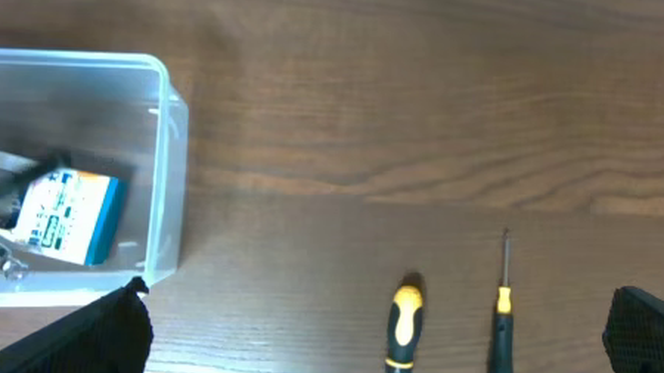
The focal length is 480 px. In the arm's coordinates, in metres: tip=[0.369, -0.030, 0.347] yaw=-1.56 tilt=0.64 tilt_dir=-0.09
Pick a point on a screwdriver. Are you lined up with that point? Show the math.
Screwdriver: pixel (500, 347)
Going straight down, the gripper lands at: (343, 269)
Error right in the image ≈ 0.142 m
Error up in the image ≈ -0.067 m
Image right, in the arm's axes = (cos(yaw), sin(yaw)) = (cos(-1.56), sin(-1.56)) = (0.011, -1.000)
Image up, in the arm's axes = (-sin(yaw), cos(yaw)) = (1.000, 0.011)
Move = error right × image right + error up × image up = 0.142 × (0.011, -1.000) + (-0.067) × (1.000, 0.011) = (-0.065, -0.143) m
Goal = tip + move = (0.369, -0.030) + (-0.065, -0.143) = (0.304, -0.173) m
Distance to move = √((-0.065)² + (-0.143)²) = 0.157 m
Lined up (within 0.02 m)? 0.157 ≥ 0.02, so no
